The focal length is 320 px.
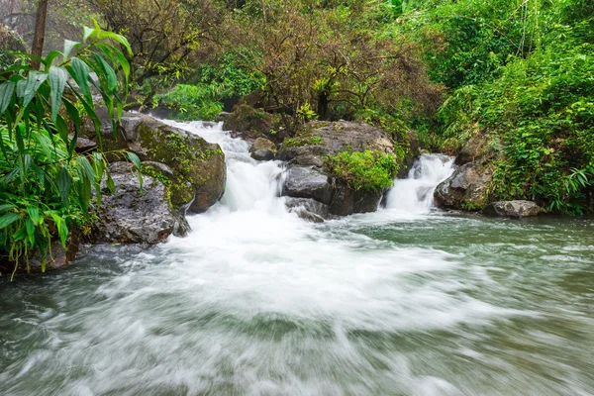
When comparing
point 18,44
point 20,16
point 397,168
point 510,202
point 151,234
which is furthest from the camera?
point 20,16

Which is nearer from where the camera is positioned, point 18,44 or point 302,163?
point 302,163

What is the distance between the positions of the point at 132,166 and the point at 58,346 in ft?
11.4

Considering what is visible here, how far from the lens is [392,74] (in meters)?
9.24

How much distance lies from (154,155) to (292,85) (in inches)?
199

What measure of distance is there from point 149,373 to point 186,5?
37.6 feet

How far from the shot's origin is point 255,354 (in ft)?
6.30

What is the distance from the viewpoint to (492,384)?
1.64 meters

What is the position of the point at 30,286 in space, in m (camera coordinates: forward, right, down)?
(2.73, -2.26, 0.75)

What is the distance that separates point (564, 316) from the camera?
7.74 ft

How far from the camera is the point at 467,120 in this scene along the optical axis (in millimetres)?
9250

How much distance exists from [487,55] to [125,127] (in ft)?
36.7

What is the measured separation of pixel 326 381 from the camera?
1.70 meters

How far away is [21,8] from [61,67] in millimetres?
20924

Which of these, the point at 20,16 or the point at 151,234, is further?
the point at 20,16

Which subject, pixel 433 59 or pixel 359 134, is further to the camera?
pixel 433 59

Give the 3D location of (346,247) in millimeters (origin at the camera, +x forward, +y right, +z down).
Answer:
(4445, 691, 691)

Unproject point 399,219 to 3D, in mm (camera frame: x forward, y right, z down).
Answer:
(6785, 2161, 449)

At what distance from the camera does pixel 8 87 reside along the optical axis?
45.3 inches

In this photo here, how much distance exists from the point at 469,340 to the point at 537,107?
7419 mm

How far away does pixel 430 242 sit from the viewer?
475cm

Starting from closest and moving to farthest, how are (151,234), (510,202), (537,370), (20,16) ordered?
1. (537,370)
2. (151,234)
3. (510,202)
4. (20,16)

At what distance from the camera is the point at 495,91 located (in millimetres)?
8727
